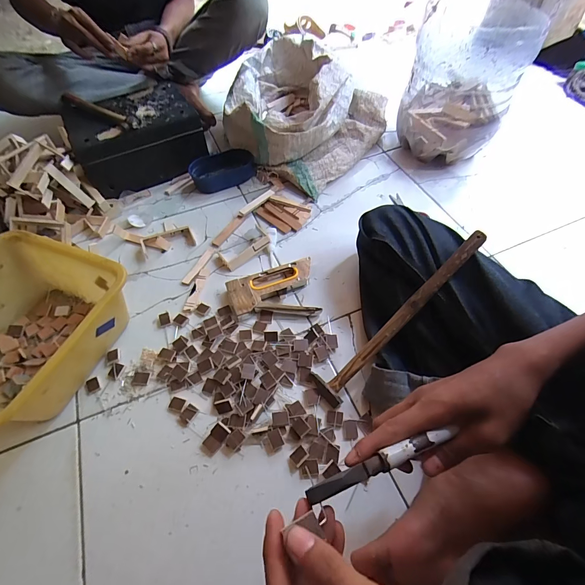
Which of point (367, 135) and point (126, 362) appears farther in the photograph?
point (367, 135)

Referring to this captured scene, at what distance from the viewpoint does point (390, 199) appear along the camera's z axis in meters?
0.772

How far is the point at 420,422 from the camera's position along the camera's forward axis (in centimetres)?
27.3

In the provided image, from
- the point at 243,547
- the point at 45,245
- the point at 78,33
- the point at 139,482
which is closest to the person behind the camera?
the point at 243,547

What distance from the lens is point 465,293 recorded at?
0.453m

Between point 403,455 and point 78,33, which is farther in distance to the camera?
point 78,33

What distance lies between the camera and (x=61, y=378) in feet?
1.632

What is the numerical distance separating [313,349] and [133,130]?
601 millimetres

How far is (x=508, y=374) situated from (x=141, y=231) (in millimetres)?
710

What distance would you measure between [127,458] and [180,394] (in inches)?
4.22

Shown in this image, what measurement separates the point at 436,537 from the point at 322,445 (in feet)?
0.540

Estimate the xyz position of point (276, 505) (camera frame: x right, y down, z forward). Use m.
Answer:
(-0.022, 0.282, 0.429)

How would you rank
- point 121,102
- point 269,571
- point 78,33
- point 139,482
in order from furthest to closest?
point 121,102 > point 78,33 > point 139,482 > point 269,571

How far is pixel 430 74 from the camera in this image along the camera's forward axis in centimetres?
67.6

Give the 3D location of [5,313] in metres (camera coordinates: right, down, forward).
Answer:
(-0.510, 0.038, 0.576)

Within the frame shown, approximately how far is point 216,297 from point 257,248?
13.4 cm

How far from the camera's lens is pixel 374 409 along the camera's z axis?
1.599 ft

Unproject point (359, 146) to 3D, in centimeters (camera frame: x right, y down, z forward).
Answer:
(16.9, -36.6, 81.3)

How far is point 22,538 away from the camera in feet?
1.344

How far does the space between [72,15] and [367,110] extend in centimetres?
68.4

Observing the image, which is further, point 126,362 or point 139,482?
point 126,362

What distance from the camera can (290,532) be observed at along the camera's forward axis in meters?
0.204

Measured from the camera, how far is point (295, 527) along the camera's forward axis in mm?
206
